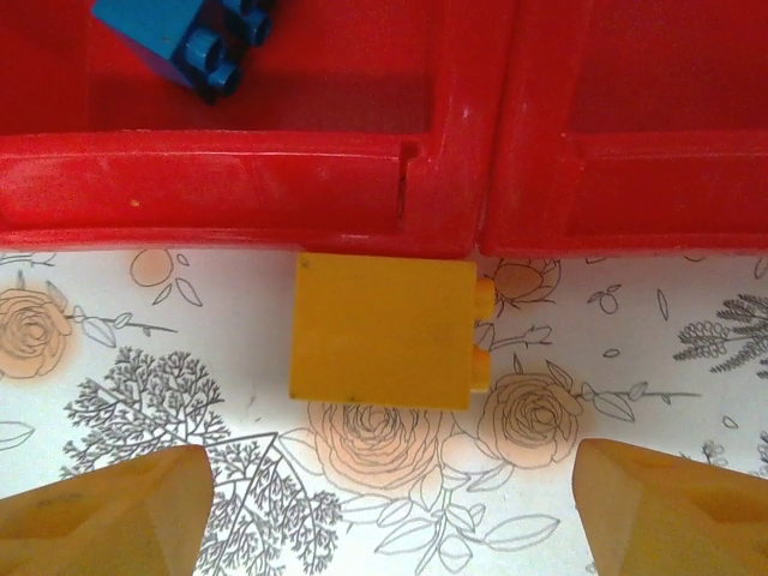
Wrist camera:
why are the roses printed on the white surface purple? they're not purple, they're peachy orange
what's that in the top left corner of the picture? a blue toy brick in a red tray
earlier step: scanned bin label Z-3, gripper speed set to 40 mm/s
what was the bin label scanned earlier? Z-3
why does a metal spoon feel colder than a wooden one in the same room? metal conducts heat away from your hand faster than wood does.
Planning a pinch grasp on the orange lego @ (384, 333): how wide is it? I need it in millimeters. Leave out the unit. 38
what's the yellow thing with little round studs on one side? a toy building brick
